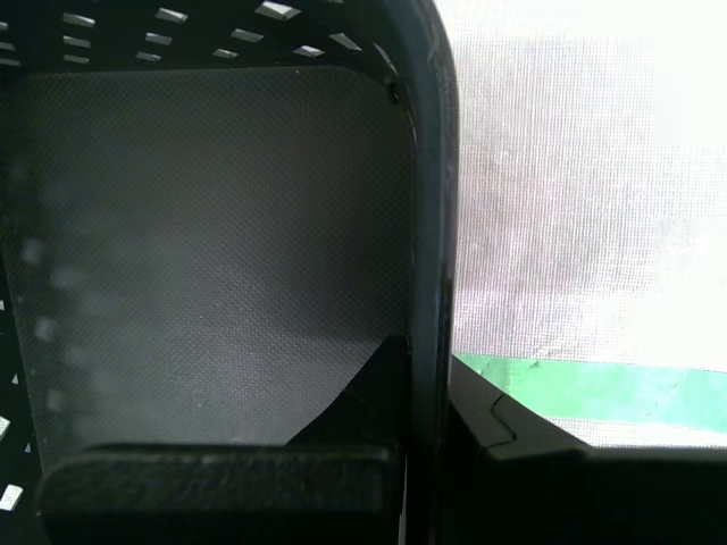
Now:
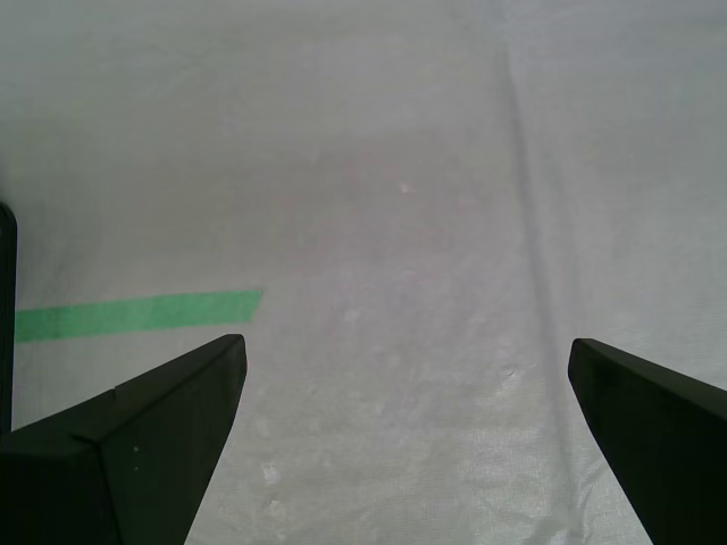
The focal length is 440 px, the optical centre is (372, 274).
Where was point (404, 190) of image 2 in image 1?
out of view
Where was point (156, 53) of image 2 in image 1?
out of view
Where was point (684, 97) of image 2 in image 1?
out of view
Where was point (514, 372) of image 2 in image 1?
out of view
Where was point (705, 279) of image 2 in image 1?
out of view
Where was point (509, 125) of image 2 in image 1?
out of view
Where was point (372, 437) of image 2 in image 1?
out of view
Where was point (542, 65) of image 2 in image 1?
out of view
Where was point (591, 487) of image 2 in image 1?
out of view
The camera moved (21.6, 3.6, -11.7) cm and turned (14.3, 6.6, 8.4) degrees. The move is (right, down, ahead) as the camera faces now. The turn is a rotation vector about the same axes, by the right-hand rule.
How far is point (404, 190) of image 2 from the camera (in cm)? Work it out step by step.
In image 1: out of view, so can't triangulate
Depth ≈ 26.4 cm
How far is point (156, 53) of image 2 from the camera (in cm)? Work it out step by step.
In image 1: out of view, so can't triangulate
Depth ≈ 27.7 cm
